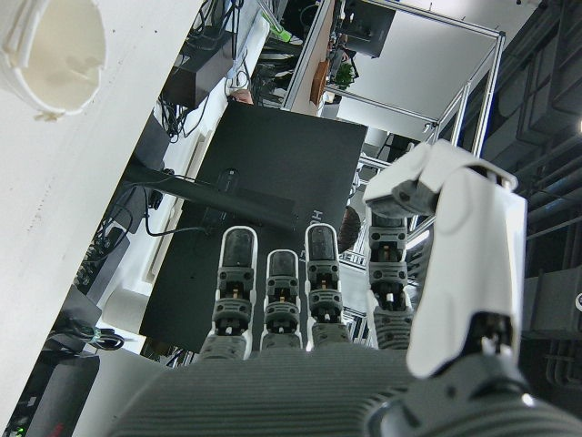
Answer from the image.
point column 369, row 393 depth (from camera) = 96 mm.
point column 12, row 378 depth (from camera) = 498 mm.
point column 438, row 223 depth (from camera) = 105 mm.
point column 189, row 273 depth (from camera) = 803 mm.
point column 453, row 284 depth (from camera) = 94 mm.
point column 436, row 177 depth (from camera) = 112 mm.
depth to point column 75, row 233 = 537 mm.
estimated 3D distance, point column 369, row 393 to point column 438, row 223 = 44 mm.
